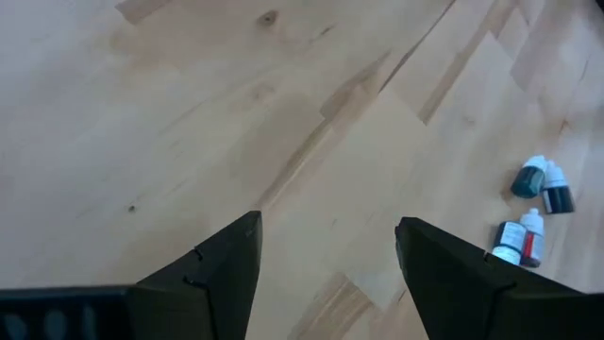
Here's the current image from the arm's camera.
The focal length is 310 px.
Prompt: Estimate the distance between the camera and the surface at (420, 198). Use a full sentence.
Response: From the look of it, the surface at (420, 198) is 8.3 inches from the camera.

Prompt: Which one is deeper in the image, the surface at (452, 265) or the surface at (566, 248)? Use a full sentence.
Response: As for the surface at (566, 248) and the surface at (452, 265), the farther away is the surface at (566, 248).

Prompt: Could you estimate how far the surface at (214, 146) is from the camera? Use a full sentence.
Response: The depth at the surface at (214, 146) is 6.2 inches.

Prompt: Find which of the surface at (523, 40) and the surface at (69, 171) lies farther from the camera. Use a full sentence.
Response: Checking the surface at (523, 40) against the surface at (69, 171), the farther from the camera turns out to be the surface at (523, 40).

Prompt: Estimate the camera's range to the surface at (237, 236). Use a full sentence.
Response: From the look of it, the surface at (237, 236) is 3.3 inches from the camera.

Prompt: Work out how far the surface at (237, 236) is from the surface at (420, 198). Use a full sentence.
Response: Taking depth into account, the surface at (237, 236) and the surface at (420, 198) are 6.3 inches apart.

